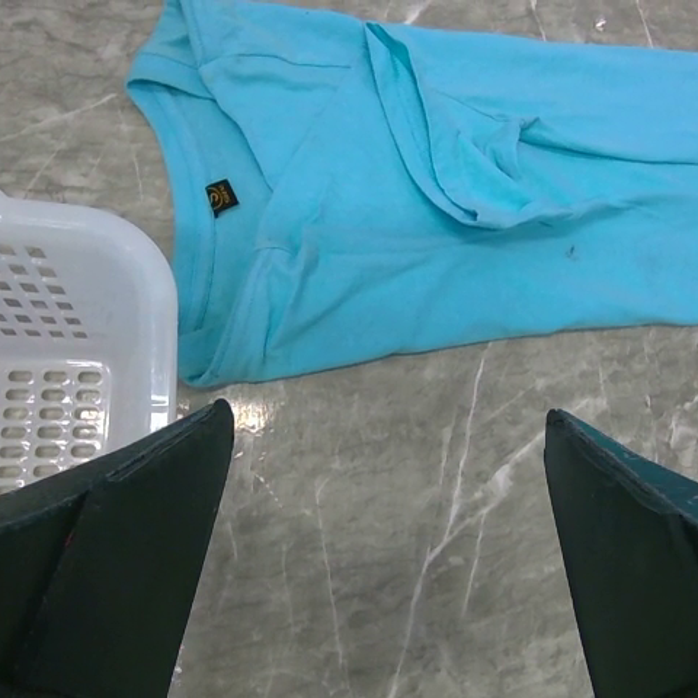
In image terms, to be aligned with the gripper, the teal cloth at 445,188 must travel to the left.
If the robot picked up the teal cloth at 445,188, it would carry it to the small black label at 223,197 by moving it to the left in the frame.
